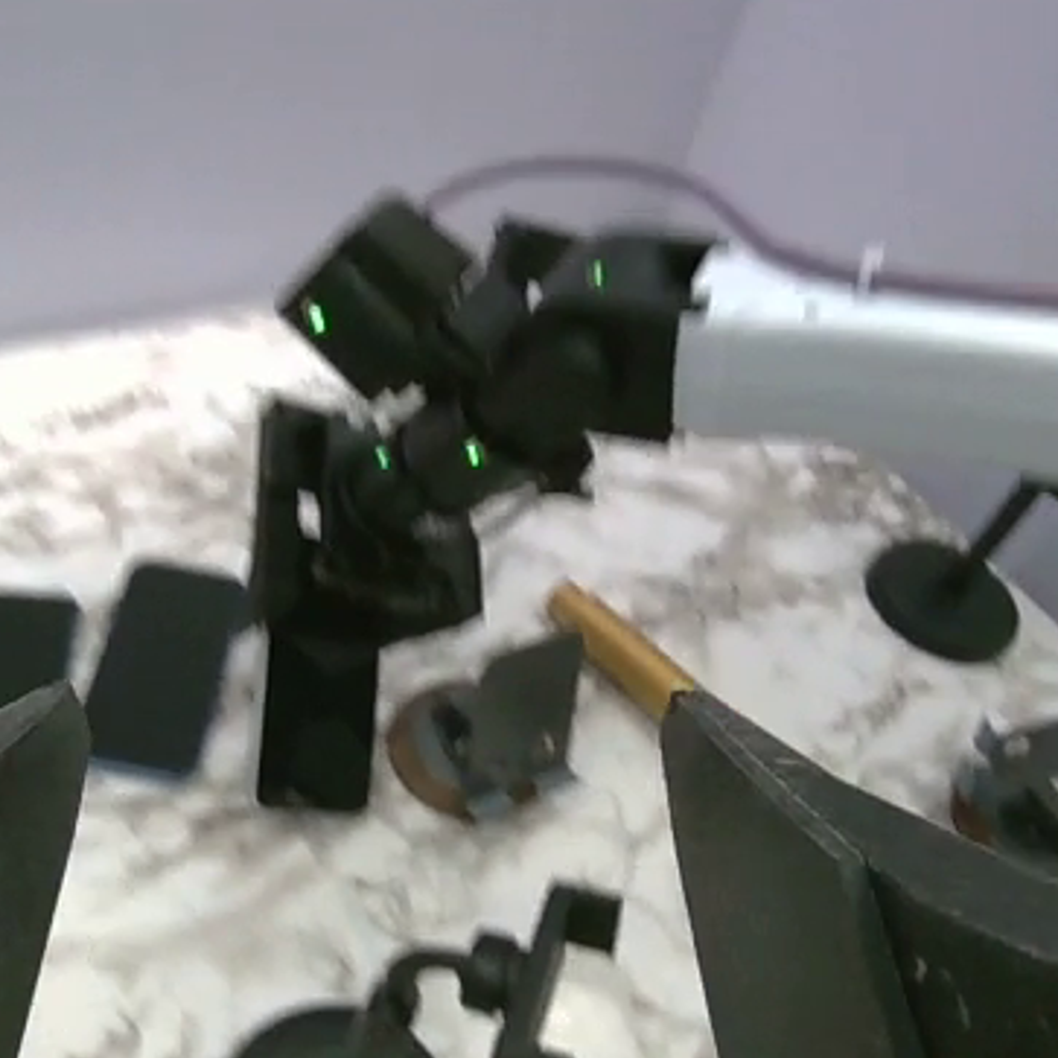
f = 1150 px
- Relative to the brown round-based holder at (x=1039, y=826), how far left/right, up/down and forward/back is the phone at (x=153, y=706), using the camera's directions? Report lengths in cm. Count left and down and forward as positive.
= (+52.2, -8.0, -6.3)
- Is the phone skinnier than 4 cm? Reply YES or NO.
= NO
